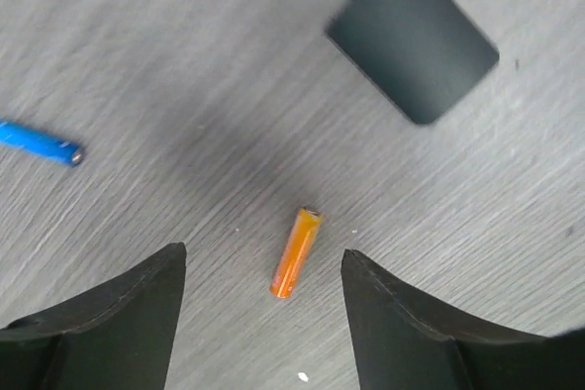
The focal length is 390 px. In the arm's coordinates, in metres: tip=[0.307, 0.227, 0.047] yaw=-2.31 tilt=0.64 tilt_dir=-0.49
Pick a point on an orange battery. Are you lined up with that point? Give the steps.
Orange battery: at (309, 221)
Where the gripper would land if lowered vertically: (275, 234)
Gap right in the picture ≈ 0.017 m
Gap up in the picture ≈ 0.010 m
Picture right, in the arm's axes = (cos(yaw), sin(yaw)) = (cos(-2.31), sin(-2.31)) = (-0.674, -0.739)
Picture up, in the arm's axes = (-sin(yaw), cos(yaw)) = (0.739, -0.674)
Move = gap right · picture right + gap up · picture up = 0.017 · (-0.674, -0.739) + 0.010 · (0.739, -0.674) = (-0.004, -0.019) m
Target = tip + move = (0.307, 0.227) + (-0.004, -0.019) = (0.303, 0.208) m
Length of the move = √((-0.004)² + (-0.019)²) = 0.019 m
Lined up (within 0.02 m)? 0.019 < 0.02, so yes
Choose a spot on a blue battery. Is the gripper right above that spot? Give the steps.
Blue battery: at (3, 132)
Where the gripper would land if lowered vertically: (275, 234)
Gap right in the picture ≈ -0.121 m
Gap up in the picture ≈ 0.045 m
Picture right, in the arm's axes = (cos(yaw), sin(yaw)) = (cos(-2.31), sin(-2.31)) = (-0.674, -0.739)
Picture up, in the arm's axes = (-sin(yaw), cos(yaw)) = (0.739, -0.674)
Move = gap right · picture right + gap up · picture up = -0.121 · (-0.674, -0.739) + 0.045 · (0.739, -0.674) = (0.115, 0.059) m
Target = tip + move = (0.307, 0.227) + (0.115, 0.059) = (0.422, 0.286) m
Length of the move = √(0.115² + 0.059²) = 0.129 m
Lined up (within 0.02 m)? 0.129 ≥ 0.02, so no
